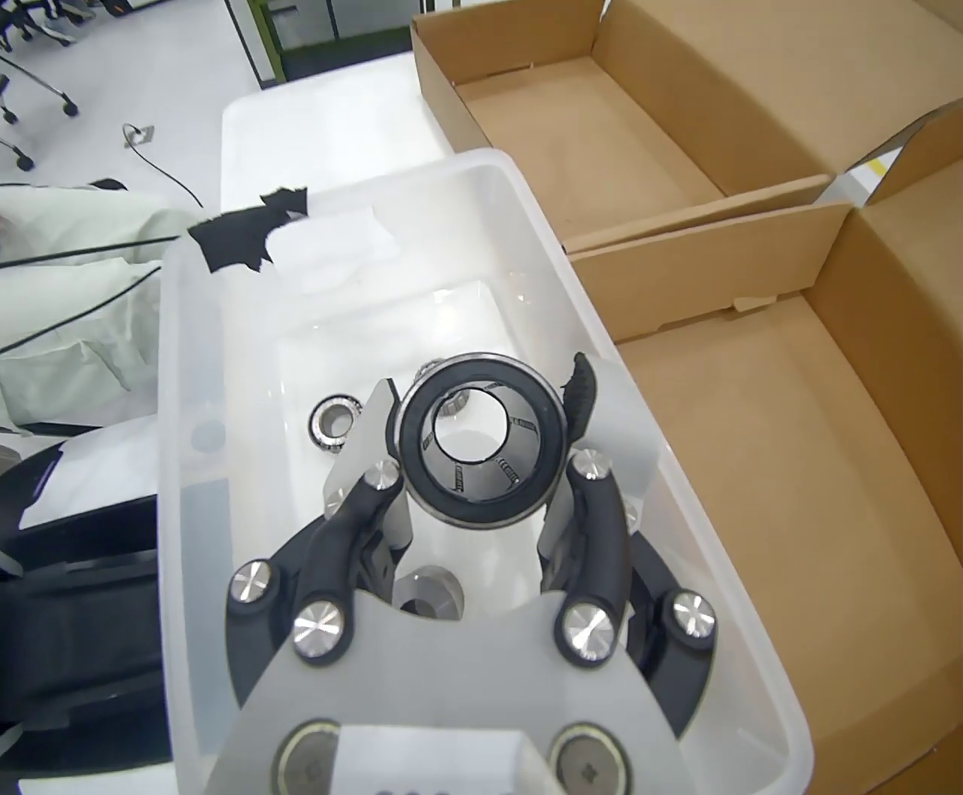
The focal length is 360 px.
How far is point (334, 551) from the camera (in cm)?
7.1
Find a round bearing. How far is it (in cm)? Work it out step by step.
Position in the image: (335, 415)
Edge pixels: (318, 446), (345, 394)
Size in the image = √((345 − 318)² + (446 − 394)²) = 59 px
True size ≈ 3.5 cm
Depth = focal length × true size ÷ size in the image = 360 × 3.5 ÷ 59 = 21.4 cm
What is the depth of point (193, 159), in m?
1.25
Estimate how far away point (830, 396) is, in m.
0.22
